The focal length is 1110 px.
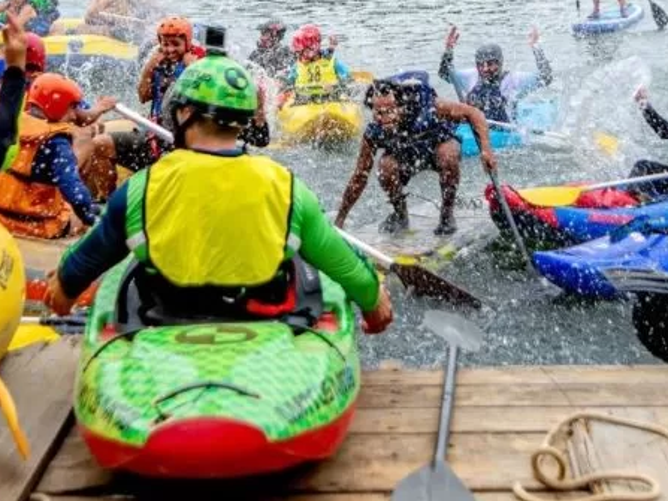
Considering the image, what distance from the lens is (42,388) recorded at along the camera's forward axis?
3.87 metres

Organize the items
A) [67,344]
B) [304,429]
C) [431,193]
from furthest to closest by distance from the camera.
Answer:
[431,193] → [67,344] → [304,429]

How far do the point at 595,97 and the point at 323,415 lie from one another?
464 inches

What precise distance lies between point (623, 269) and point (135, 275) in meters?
3.35

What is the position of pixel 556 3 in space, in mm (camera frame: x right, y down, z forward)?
(4494, -4979, 22120)

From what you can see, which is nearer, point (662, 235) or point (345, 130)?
point (662, 235)

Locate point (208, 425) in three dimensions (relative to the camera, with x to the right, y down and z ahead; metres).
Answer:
(-0.32, 0.44, 2.85)

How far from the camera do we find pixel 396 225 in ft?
28.2

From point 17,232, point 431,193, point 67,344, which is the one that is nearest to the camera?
point 67,344

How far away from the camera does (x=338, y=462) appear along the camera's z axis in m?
3.35

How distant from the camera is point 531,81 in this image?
1295 centimetres

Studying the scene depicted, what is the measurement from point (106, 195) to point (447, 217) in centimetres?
257

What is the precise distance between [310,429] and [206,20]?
60.5 ft

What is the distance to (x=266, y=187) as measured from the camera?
10.9 feet

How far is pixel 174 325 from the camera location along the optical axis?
3.38 metres

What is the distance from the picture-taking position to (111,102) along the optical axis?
6591mm

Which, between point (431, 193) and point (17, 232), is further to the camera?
point (431, 193)

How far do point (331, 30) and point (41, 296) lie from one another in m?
14.1

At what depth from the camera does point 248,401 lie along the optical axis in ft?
9.66

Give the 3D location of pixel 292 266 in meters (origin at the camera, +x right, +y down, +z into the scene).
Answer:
(-0.14, 0.05, 3.60)

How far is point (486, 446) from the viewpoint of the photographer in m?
3.43

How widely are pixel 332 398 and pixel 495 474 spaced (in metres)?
0.53
